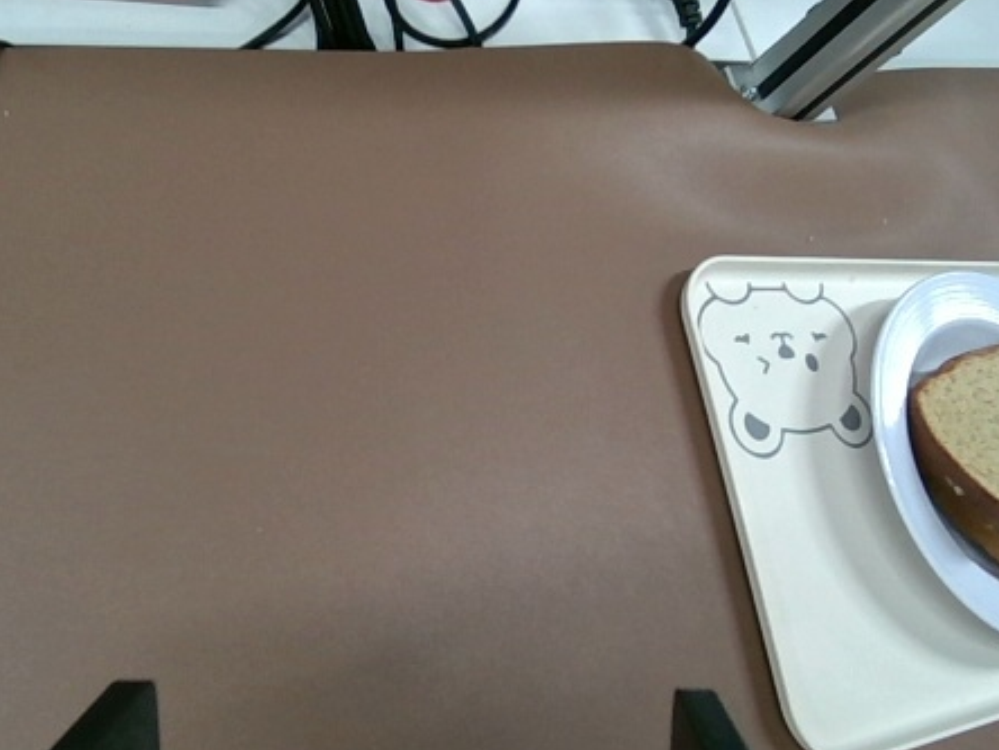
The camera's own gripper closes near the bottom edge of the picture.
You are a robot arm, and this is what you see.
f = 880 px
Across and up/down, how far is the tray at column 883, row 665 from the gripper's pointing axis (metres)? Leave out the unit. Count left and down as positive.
-0.222, 0.097

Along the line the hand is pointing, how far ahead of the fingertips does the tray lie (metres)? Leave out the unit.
0.278

